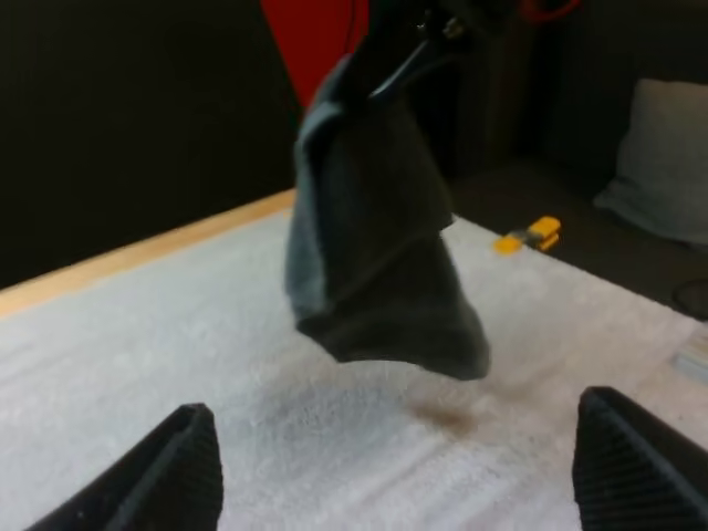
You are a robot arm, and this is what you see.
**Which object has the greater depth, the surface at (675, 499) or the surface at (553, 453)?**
The surface at (553, 453).

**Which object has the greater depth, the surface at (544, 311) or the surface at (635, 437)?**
The surface at (544, 311).

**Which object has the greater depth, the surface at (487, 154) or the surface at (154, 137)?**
The surface at (487, 154).

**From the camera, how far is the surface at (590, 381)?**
Approx. 63.4cm.

